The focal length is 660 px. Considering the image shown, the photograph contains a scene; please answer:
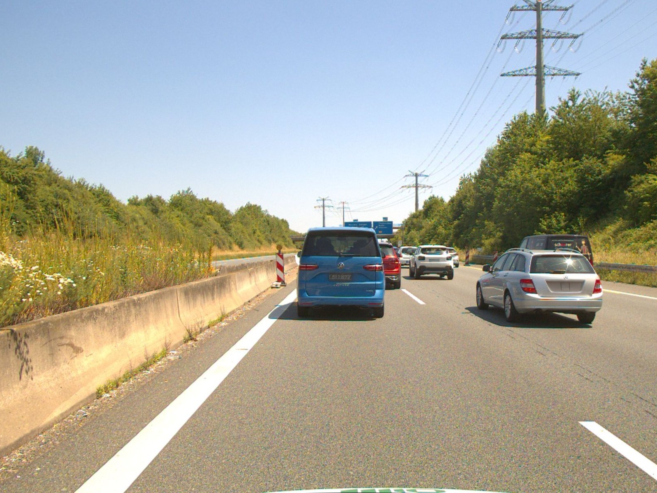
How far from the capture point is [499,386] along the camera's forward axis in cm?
726

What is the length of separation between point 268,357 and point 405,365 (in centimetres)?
190

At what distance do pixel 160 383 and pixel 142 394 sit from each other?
449 mm

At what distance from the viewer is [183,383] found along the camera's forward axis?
24.0 ft

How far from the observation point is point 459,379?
743cm

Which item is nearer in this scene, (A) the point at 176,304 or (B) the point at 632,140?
(A) the point at 176,304

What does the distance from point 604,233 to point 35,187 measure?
49.4 m

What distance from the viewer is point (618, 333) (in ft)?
37.6

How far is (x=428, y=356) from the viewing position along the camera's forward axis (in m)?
9.21

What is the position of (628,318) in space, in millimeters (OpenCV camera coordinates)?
(6386, 1465, 13886)

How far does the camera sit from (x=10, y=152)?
62.3 m

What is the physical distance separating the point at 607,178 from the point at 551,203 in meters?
4.66

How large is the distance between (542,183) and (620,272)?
24238mm

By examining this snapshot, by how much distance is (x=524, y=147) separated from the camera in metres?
71.0

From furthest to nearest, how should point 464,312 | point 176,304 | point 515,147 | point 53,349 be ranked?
point 515,147, point 464,312, point 176,304, point 53,349

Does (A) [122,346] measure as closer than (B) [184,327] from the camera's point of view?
Yes

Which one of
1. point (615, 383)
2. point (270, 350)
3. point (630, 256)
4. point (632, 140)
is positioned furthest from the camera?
point (632, 140)

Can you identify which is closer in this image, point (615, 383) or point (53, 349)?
point (53, 349)

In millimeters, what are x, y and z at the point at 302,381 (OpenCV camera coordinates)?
(-287, 1443, 7477)

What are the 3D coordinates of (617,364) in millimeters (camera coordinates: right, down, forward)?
(3786, 1472, 8541)

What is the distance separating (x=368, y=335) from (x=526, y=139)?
65.8 metres

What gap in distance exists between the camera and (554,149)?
58883mm

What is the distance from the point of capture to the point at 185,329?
1059 cm
